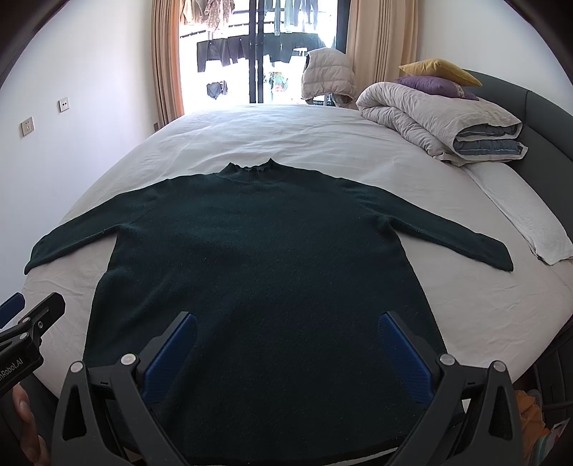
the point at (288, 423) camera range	155 millimetres
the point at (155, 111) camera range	1753 millimetres
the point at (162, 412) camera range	144 millimetres
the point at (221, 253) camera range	295 millimetres
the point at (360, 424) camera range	152 millimetres
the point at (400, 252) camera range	316 millimetres
